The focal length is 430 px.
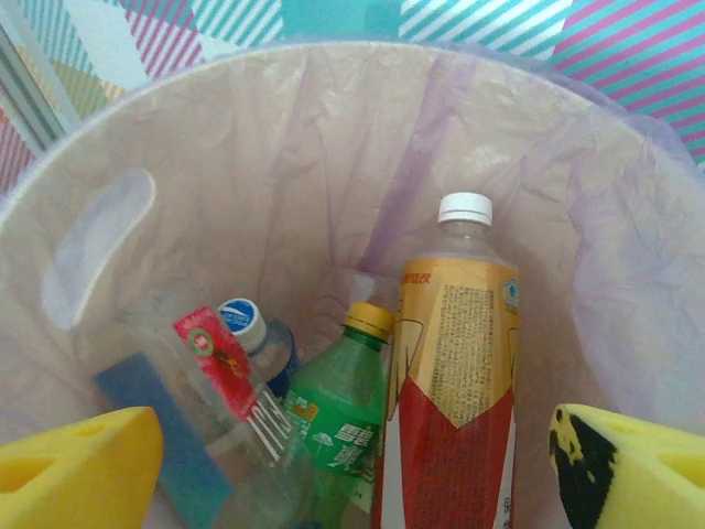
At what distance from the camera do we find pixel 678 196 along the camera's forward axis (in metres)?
0.162

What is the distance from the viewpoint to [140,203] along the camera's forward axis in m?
0.209

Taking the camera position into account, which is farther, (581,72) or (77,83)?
(77,83)

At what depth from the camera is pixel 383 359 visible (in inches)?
10.32

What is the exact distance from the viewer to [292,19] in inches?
11.31

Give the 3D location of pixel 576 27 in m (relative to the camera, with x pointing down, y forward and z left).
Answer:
(-0.115, 0.207, -0.111)

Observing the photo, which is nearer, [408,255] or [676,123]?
[676,123]

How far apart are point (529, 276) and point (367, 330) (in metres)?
0.101

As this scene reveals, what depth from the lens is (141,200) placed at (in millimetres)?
210

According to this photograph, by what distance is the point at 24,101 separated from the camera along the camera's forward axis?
0.559 metres

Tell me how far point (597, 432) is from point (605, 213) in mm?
151

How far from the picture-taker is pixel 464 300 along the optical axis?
21.4 cm

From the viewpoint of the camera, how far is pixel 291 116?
0.253 meters

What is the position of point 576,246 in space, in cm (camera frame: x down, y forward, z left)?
(-1.0, 22.0, -11.7)

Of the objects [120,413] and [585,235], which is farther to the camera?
[585,235]

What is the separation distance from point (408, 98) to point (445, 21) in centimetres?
4.5

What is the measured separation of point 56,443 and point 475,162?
238 mm

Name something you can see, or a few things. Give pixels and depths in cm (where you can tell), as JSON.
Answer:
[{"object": "clear bottle", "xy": [275, 359]}, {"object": "blue-capped bottle", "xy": [245, 324], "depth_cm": 27.1}, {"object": "white-capped bottle", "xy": [457, 376], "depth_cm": 20.2}, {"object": "green bottle", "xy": [336, 413], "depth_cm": 23.2}]
